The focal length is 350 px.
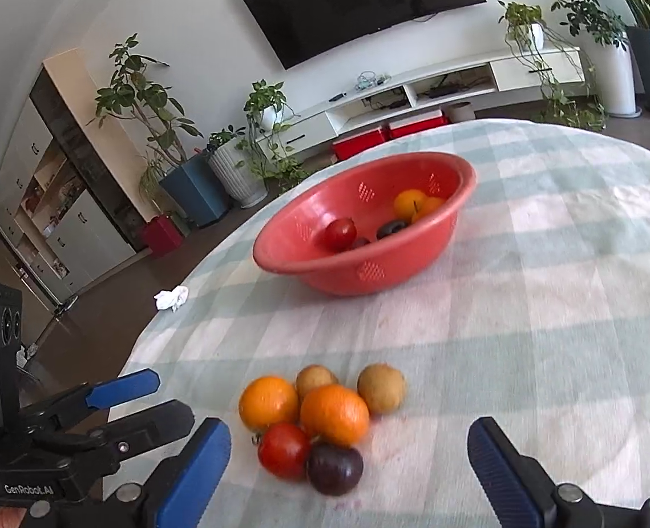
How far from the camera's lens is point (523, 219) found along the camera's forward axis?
26.0 cm

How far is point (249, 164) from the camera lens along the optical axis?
2362mm

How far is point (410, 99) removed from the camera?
1828 mm

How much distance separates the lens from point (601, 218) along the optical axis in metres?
0.215

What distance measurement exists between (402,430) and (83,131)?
3.385m

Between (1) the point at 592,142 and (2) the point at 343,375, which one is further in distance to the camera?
(1) the point at 592,142

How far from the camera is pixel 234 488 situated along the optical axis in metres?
0.182

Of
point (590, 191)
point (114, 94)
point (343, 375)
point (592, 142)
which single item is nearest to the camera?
point (343, 375)

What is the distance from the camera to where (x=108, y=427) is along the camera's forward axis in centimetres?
12.2

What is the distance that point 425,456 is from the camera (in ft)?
0.486

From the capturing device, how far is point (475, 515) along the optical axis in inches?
4.37

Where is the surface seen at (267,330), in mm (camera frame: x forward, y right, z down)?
(306, -52, 59)

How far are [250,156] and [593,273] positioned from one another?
94.05 inches

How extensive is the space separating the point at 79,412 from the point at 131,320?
221.8 centimetres

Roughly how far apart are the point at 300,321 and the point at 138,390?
0.145 meters

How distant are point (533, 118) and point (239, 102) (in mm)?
1952

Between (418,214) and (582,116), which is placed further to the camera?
(582,116)

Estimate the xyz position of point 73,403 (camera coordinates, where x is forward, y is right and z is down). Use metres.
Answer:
(0.176, -0.171, 0.083)

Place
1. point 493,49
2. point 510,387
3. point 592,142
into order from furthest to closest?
point 493,49 → point 592,142 → point 510,387

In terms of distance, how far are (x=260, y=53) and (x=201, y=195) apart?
1145 mm

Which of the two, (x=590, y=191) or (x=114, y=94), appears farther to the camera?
(x=114, y=94)

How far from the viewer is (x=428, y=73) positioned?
167.2 centimetres

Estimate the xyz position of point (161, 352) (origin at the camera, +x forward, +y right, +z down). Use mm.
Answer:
(377, -198, 98)
